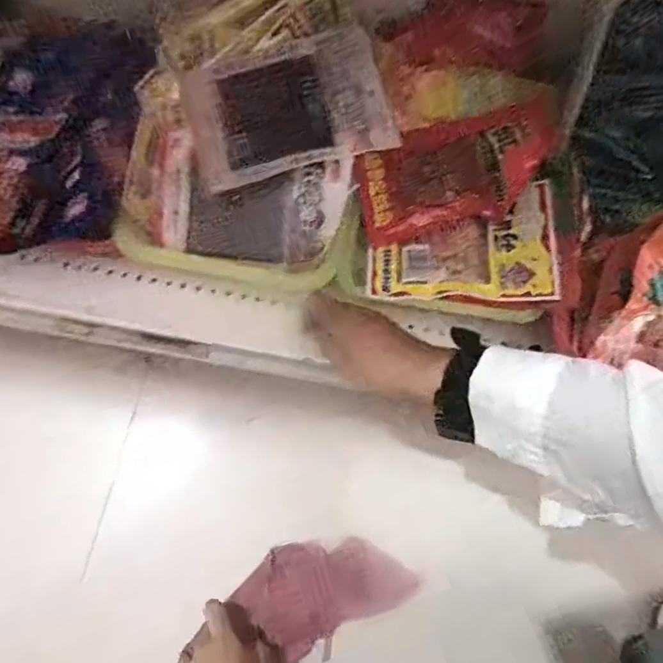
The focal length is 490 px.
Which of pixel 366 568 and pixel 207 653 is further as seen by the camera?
pixel 366 568

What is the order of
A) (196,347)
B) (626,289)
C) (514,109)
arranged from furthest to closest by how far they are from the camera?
(196,347) > (514,109) > (626,289)

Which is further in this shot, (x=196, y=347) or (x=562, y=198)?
(x=196, y=347)

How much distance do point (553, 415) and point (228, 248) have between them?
31.3 cm

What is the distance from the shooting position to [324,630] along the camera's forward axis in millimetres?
485

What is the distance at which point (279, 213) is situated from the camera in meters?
0.447

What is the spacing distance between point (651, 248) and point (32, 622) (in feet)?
2.888

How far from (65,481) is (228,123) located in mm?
661

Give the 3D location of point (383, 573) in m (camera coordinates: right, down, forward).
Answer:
(0.054, 0.252, 0.508)

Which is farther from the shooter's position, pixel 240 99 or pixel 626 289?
pixel 240 99

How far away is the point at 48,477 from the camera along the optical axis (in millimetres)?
783

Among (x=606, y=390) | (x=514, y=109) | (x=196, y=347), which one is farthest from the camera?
(x=196, y=347)

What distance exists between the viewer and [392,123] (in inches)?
17.26

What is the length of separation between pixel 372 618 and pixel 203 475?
0.553 metres

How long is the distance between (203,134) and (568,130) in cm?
31.3

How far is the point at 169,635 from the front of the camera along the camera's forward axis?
32.84 inches

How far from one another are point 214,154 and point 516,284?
0.289 meters

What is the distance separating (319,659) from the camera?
47.6 centimetres

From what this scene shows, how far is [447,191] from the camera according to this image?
0.433m

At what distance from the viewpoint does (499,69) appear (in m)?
0.420

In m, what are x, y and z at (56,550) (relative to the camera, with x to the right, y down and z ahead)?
(-0.426, 0.340, 0.759)

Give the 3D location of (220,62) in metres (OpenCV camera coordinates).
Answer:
(-0.101, -0.245, 0.446)

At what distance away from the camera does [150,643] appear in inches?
31.91
